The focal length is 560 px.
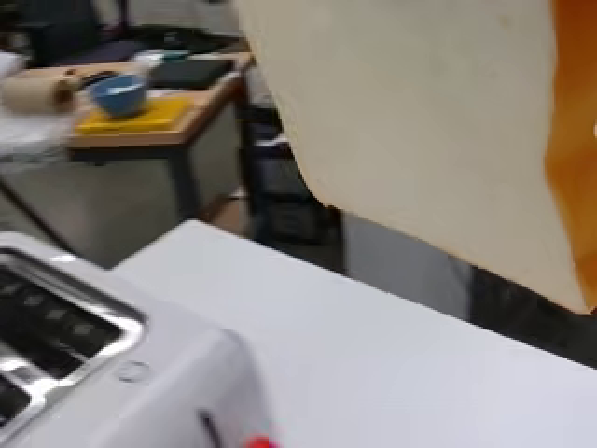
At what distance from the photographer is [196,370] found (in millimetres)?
253

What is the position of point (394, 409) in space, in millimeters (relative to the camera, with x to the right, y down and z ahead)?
(80, 160, 489)

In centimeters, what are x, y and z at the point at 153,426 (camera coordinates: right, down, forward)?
(-6.1, 8.4, 23.5)

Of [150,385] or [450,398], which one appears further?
[450,398]

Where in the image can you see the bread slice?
(420, 120)

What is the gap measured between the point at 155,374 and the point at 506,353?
375 mm

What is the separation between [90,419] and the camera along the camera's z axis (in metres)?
0.23

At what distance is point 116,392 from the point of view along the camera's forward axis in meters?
0.24

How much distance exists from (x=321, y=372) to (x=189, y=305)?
0.19 metres

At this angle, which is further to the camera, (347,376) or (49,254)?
(347,376)

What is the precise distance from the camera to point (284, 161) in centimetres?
204.3

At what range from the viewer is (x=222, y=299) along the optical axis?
25.38 inches

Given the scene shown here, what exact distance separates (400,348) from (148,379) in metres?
0.34

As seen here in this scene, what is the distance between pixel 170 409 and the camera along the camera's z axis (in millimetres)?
241

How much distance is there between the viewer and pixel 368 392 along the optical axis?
0.51 metres

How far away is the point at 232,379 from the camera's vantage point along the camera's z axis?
10.35 inches

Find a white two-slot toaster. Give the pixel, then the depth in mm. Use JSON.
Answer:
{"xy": [103, 372], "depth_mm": 256}

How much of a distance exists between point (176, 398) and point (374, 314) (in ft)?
1.21
